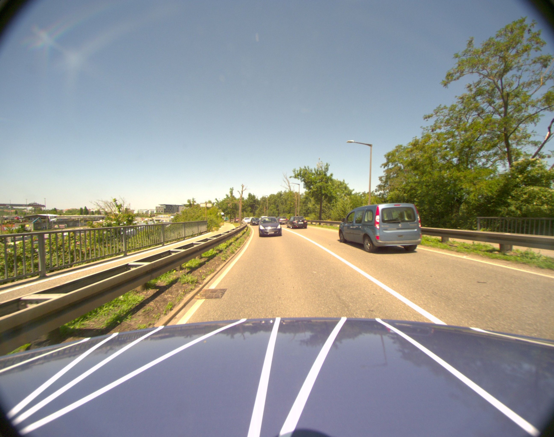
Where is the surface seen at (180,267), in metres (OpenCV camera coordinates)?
(-2.16, 1.02, 4.28)

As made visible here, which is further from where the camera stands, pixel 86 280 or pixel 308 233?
pixel 308 233

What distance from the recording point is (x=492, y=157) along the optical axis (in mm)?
10849

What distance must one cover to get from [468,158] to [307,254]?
424 inches

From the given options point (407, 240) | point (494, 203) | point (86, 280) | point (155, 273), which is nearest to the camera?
point (155, 273)

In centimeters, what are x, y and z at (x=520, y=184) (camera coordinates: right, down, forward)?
(1118, -167, 897)

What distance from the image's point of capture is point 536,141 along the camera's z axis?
1075 centimetres

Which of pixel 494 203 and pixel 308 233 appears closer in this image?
pixel 494 203

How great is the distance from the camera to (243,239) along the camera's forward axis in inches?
500

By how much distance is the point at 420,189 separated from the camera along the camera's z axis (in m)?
13.8

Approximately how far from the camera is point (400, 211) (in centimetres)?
592

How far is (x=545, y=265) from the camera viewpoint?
4.76 meters

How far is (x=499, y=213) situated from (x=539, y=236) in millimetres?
2902

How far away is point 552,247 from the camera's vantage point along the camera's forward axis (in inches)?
177

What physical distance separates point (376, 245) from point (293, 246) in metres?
4.56

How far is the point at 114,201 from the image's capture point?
45.5 feet

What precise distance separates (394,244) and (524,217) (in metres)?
7.74

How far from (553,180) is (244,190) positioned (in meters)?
22.5

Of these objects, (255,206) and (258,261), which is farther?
(255,206)

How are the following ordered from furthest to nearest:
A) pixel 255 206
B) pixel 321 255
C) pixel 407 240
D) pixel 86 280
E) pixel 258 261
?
pixel 255 206 > pixel 321 255 > pixel 258 261 > pixel 407 240 > pixel 86 280

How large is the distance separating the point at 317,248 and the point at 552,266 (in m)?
6.58

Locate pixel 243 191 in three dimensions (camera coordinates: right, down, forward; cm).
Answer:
(-427, -361, 2410)

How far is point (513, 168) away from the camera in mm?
9372
